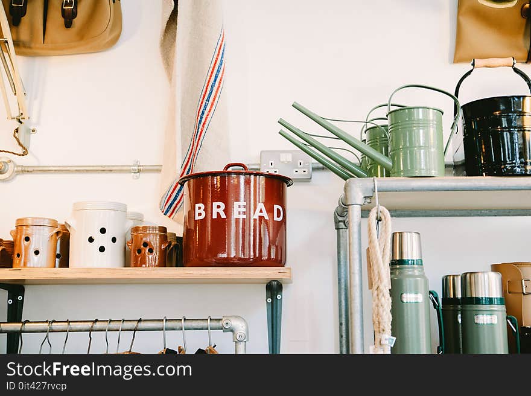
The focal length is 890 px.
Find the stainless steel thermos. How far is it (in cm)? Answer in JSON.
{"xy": [409, 296], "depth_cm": 212.5}
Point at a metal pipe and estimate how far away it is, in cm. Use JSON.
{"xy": [342, 277], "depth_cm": 245.2}
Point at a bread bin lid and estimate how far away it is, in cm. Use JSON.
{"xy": [235, 173], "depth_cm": 217.0}
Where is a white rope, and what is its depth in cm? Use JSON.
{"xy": [381, 277], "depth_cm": 197.7}
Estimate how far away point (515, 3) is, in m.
2.61
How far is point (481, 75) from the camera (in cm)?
265.0
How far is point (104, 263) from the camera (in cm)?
226.7
